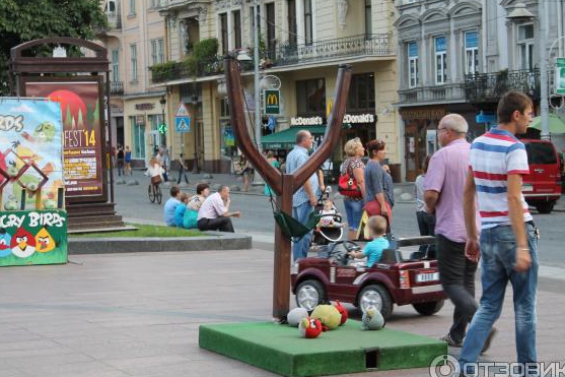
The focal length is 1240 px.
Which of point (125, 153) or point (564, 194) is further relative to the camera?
point (125, 153)

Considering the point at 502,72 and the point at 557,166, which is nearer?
the point at 557,166

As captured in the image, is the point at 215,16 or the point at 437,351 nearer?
the point at 437,351

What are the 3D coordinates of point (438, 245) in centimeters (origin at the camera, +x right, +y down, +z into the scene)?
(119, 43, 943)

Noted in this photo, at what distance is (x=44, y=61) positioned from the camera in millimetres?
20240

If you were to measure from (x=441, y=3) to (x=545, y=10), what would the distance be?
6.69 metres

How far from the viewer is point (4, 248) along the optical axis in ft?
55.9

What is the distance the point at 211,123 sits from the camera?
210 feet

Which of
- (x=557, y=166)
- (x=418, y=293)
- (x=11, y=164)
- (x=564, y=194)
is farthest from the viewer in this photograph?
(x=564, y=194)

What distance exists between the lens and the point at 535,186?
30.8 meters

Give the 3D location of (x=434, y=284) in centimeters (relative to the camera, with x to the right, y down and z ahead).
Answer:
(138, 87, 1124)

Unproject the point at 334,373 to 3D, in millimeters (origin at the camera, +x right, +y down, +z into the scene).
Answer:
(350, 1249, 8372)

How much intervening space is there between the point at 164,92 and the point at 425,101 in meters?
24.2

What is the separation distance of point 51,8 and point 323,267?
2276 centimetres

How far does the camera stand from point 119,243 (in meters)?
19.3

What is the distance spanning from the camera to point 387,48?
50072 millimetres

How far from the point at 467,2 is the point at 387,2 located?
5.56m

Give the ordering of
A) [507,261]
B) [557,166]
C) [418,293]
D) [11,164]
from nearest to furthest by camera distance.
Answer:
[507,261] → [418,293] → [11,164] → [557,166]

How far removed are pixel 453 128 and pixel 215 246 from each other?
33.9 ft

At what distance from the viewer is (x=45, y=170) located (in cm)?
1766

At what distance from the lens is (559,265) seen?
17404 millimetres

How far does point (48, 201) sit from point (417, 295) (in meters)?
7.92

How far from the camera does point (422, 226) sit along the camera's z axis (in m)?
16.2
